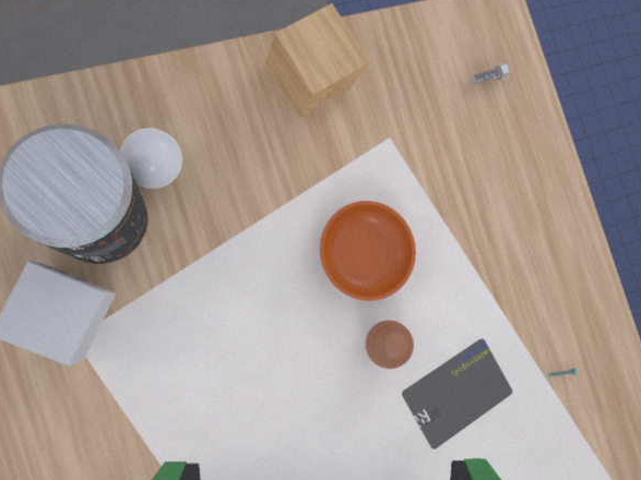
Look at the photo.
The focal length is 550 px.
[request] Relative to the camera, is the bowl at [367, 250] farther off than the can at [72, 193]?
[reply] Yes
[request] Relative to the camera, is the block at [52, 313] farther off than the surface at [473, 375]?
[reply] No
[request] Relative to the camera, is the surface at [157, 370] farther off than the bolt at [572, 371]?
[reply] No
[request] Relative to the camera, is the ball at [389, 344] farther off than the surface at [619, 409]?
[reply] No
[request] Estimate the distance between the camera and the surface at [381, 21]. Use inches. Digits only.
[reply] 18.8
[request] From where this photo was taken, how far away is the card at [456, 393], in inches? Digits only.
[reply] 17.8
